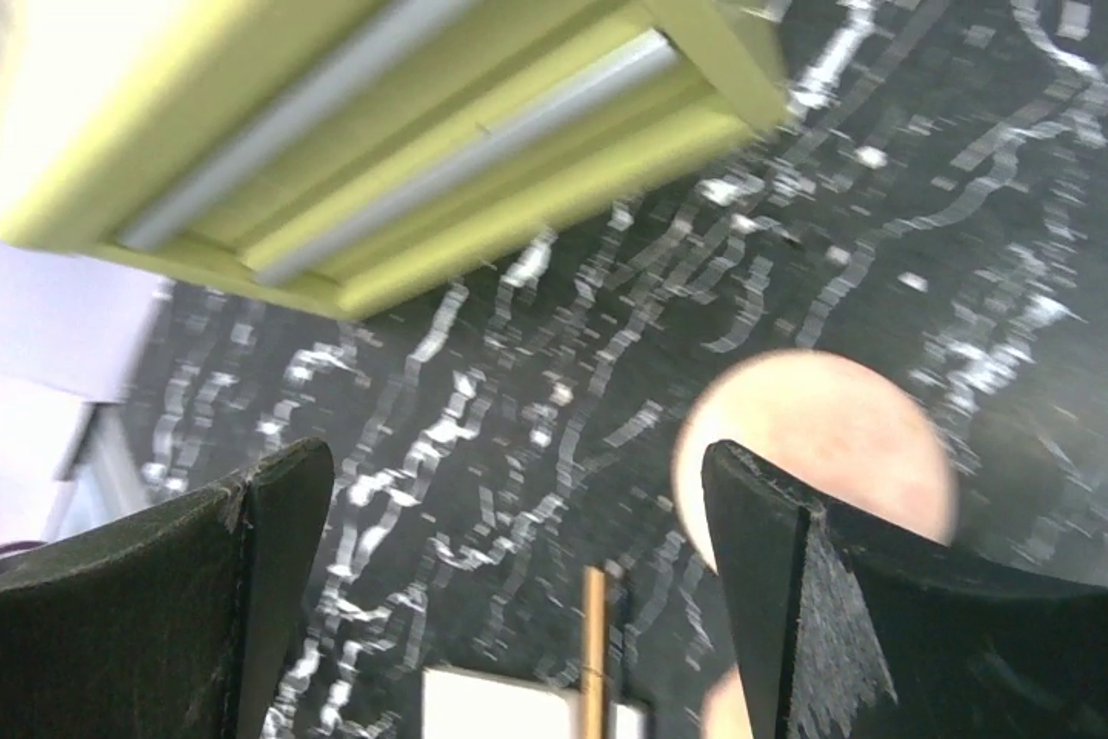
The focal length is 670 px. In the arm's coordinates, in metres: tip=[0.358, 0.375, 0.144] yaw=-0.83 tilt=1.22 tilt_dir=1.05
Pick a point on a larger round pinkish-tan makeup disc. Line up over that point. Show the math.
Larger round pinkish-tan makeup disc: at (797, 404)
Going straight down, the gripper lands at: (738, 485)
Gap right in the image ≈ 0.029 m
Gap up in the image ≈ 0.025 m
Image right, in the arm's axes = (cos(yaw), sin(yaw)) = (cos(-0.83), sin(-0.83)) = (0.675, -0.738)
Image up, in the arm's axes = (-sin(yaw), cos(yaw)) = (0.738, 0.675)
Move = gap right · image right + gap up · image up = 0.029 · (0.675, -0.738) + 0.025 · (0.738, 0.675) = (0.038, -0.005) m
Goal = tip + move = (0.358, 0.375) + (0.038, -0.005) = (0.396, 0.370) m
Length of the move = √(0.038² + (-0.005)²) = 0.038 m
Already lined up (within 0.02 m)? 0.038 ≥ 0.02, so no
